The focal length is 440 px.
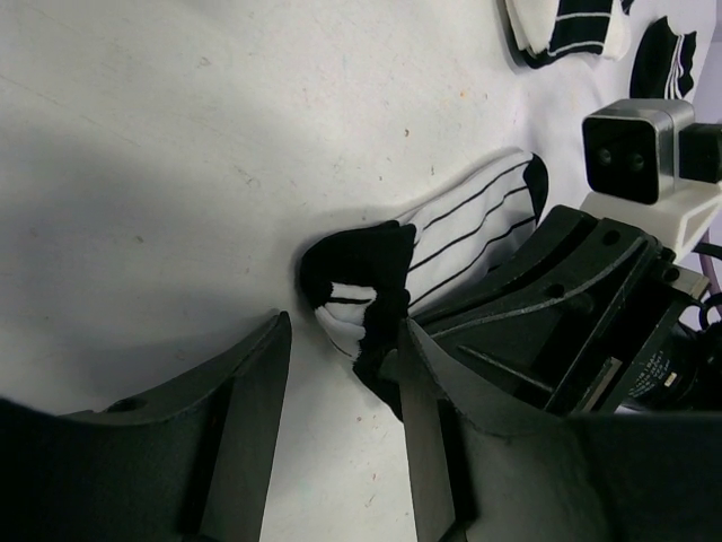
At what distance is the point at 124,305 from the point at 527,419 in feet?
0.323

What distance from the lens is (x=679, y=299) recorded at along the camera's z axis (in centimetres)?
17.8

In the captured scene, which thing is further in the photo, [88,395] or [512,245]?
[512,245]

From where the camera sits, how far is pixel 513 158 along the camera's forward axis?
23.5cm

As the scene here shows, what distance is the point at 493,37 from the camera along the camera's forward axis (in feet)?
0.687

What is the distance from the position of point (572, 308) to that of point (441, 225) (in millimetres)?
66

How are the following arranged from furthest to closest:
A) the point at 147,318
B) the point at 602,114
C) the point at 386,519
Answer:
the point at 386,519, the point at 602,114, the point at 147,318

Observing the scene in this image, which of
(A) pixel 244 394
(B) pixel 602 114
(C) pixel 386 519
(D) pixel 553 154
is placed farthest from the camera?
(D) pixel 553 154

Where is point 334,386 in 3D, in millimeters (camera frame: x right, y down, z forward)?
(-10, 47, 182)

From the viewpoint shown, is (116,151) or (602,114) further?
(602,114)

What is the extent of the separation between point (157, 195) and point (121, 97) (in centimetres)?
2.4

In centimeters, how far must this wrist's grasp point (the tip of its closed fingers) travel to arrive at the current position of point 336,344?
1.9

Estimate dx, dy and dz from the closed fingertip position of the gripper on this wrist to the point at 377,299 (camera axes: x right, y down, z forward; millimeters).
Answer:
(13, -8, 16)

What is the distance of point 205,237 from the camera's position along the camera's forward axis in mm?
125

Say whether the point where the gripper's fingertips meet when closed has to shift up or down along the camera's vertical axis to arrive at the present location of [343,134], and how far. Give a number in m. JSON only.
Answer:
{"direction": "up", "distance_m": 0.066}

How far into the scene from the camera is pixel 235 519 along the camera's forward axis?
8.9cm

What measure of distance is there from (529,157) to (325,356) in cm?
16.2

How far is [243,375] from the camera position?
0.306ft

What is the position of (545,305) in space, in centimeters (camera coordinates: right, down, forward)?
(7.6, 1.3, 18.1)

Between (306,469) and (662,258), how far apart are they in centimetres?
17.7

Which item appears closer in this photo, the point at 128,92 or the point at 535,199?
the point at 128,92

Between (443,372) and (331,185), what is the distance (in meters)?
0.084

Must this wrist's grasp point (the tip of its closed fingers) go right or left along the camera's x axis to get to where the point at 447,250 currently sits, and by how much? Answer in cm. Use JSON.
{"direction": "right", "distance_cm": 4.7}

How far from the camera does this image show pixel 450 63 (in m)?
0.190

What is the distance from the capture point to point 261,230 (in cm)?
13.8

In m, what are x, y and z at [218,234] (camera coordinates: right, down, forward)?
(-0.041, -0.011, 0.128)

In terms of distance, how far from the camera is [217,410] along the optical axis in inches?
3.04
